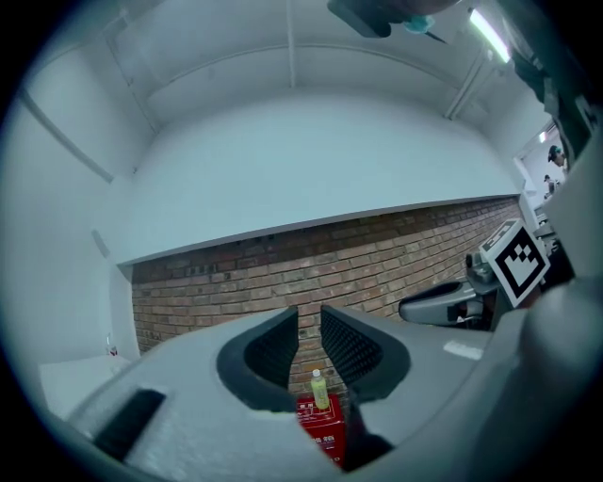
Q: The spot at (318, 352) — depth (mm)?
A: Close to 588 mm.
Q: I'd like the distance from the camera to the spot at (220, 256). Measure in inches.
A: Roughly 28.9 in from the viewpoint.
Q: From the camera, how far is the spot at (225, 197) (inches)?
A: Looks like 26.6 in.
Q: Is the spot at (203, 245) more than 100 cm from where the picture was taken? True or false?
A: False
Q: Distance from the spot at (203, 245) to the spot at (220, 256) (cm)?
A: Roughly 11.7 cm in a straight line.
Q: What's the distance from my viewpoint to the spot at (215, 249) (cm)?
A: Around 74.3 cm.
